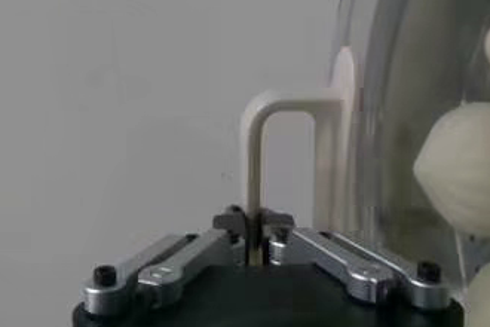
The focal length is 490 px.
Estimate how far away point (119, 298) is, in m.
0.149
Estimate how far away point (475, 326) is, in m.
0.228
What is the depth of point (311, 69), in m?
0.522
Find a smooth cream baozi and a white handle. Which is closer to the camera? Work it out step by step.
Smooth cream baozi: at (474, 168), depth ≈ 26.3 cm
White handle: at (328, 104), depth ≈ 23.2 cm
Depths: 23.2 < 26.3
Closer to the camera: white handle
